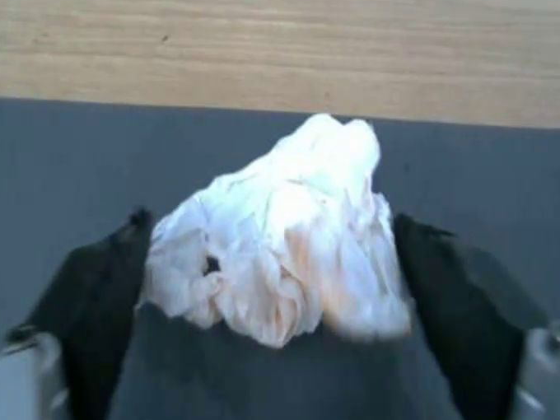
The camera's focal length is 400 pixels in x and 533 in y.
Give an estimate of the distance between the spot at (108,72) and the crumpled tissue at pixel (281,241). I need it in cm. 11.2 cm or so.
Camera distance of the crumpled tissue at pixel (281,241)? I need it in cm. That's 11.7 cm.
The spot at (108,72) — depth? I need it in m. Estimated at 0.177 m.
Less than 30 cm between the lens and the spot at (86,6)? Yep.
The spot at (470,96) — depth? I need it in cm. Roughly 21.1 cm.
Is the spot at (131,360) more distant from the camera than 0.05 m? Yep.
